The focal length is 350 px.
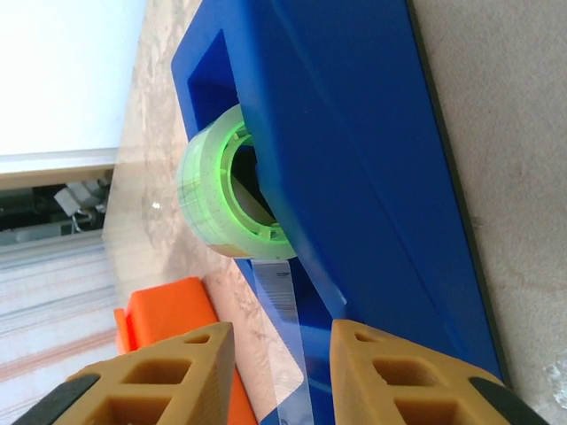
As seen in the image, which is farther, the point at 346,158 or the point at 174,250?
the point at 174,250

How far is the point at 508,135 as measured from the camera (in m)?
0.101

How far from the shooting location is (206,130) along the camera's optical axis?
0.295 feet

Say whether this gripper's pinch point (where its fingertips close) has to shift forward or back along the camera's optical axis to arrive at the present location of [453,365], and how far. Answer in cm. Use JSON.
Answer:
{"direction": "back", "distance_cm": 2.6}

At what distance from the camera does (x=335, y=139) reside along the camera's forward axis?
0.089 metres

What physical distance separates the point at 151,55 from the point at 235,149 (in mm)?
316

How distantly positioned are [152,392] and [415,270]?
0.071 metres

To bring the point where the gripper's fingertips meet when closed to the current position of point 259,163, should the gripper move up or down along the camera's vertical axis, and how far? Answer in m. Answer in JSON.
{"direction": "up", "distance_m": 0.046}

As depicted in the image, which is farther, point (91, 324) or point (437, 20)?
point (91, 324)

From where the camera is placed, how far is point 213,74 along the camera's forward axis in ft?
0.365

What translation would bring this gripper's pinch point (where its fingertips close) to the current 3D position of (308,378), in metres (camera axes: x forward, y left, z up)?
(0.028, -0.009, -0.025)

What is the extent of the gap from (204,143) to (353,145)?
0.038m

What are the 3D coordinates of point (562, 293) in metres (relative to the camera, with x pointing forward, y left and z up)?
(0.097, -0.079, -0.023)

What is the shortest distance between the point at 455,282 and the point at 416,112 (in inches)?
2.07

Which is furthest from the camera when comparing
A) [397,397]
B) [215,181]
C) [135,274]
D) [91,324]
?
[91,324]

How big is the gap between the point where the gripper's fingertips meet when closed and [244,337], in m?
0.198

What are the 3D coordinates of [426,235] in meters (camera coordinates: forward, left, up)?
(0.100, -0.042, -0.007)

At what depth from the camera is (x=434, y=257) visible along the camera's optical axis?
3.94 inches

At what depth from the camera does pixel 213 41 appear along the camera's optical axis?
0.096 meters

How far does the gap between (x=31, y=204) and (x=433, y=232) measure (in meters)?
3.610

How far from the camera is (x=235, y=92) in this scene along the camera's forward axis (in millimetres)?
119

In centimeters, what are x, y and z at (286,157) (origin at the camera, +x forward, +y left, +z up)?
(8.2, -0.1, 1.2)

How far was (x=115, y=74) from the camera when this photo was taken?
1.587 ft

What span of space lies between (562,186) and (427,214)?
0.035m

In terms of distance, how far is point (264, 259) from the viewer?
0.106m

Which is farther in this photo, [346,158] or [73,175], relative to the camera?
[73,175]

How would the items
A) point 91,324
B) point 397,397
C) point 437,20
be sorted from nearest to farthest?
point 397,397 < point 437,20 < point 91,324
